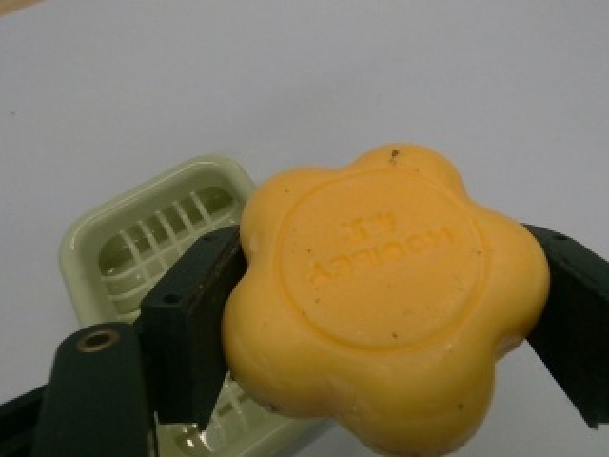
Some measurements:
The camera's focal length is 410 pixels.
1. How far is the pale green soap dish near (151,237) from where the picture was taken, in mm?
193
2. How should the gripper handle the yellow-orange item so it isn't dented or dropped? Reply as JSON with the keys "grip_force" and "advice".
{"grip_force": "gentle but secure", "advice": "Keep it held evenly from both sides, avoid squeezing hard, and lower it slowly before letting go."}
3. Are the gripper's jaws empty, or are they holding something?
Holding something
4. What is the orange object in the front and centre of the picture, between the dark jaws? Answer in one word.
Soap
